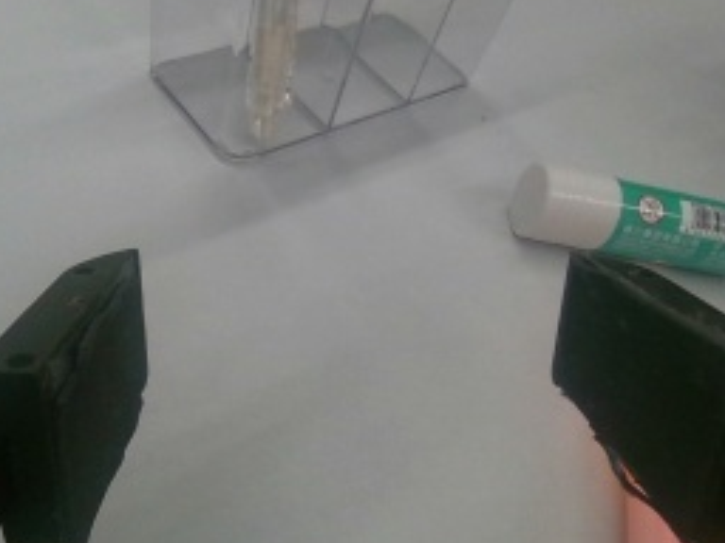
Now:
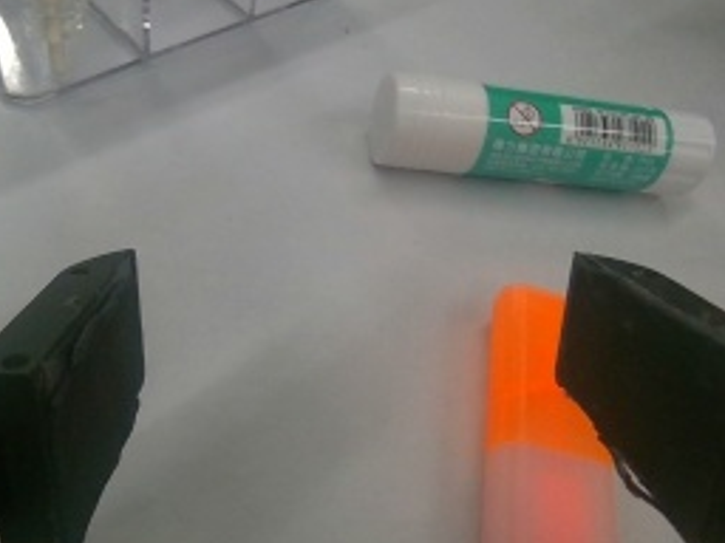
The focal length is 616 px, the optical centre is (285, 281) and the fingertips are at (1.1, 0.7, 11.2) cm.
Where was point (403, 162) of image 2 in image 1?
[542, 236]
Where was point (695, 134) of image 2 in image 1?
out of view
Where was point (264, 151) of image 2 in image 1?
[426, 217]
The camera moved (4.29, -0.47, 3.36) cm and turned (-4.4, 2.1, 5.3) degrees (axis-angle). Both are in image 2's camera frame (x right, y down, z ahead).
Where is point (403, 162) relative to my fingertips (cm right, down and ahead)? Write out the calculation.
Same point in image 1: (542, 236)
Lens distortion: small
Corrected for the turn = (542, 236) rotated by (4.4, -2.1, -5.3) degrees = (511, 167)
Disparity in x = 511 - 403 = 108 px
Pixels from centre = 511 - 285 = 226 px
Depth = (focal length · move right - pixels from centre · move ahead) / disparity = (616 · 4.29 - 226 · 3.36) / 108 = (2642.64 - 759.36) / 108 = 1883.28 / 108 = 17.4 cm
Right of the camera = (x - centre x) · depth / focal length = (403 - 285) · 17.4 / 616 = 3.3 cm
Down from the camera = (y - centre y) · depth / focal length = (162 - 281) · 17.4 / 616 = -3.4 cm
Offset = (right, down, depth) - fingertips = (3.3, -3.4, 17.4) - (1.1, 0.7, 11.2) = (2.2, -4.1, 6.2) cm
Between the fingers? no
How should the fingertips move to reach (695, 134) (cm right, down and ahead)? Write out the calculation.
Same point in image 1: out of view, so can't triangulate
Depth by eye ≈ 17.2 cm
Right of the camera ≈ 11.6 cm
Down from the camera ≈ -4.2 cm
Offset = (right, down, depth) - fingertips = (11.6, -4.2, 17.2) - (1.1, 0.7, 11.2) = (10.5, -4.9, 6.0) cm
Between the fingers? no
